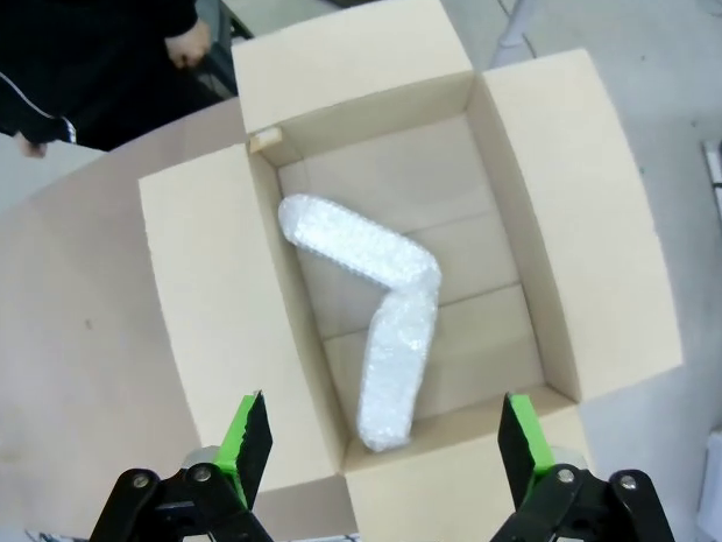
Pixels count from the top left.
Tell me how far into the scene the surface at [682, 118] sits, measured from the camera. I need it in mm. The depth of the surface at [682, 118] is 1249 millimetres.
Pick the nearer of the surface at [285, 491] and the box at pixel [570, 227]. In the depth comparison of the surface at [285, 491] and the box at pixel [570, 227], the closer one is the box at pixel [570, 227].
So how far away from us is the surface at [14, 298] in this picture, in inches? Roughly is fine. From where the picture was taken, the surface at [14, 298] is about 21 inches away.
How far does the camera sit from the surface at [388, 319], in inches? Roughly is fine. Looking through the camera, the surface at [388, 319] is about 14 inches away.
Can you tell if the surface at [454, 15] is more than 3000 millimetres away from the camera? no
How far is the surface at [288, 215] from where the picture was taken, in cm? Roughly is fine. The depth of the surface at [288, 215] is 42 centimetres.
